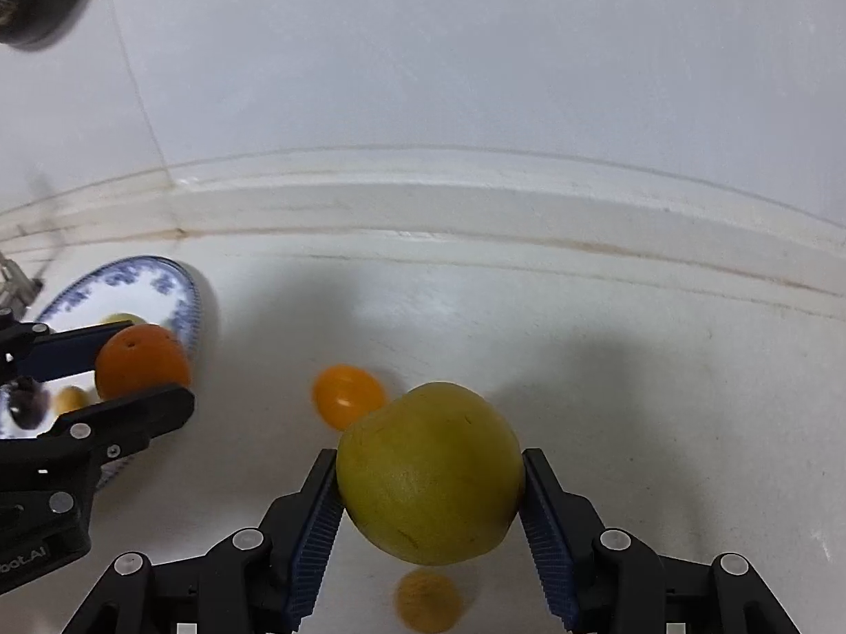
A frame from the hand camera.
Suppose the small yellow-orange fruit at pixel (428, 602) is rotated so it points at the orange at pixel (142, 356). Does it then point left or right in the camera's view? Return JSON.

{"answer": "left"}

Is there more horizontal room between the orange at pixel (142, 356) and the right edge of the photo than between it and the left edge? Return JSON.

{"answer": "yes"}

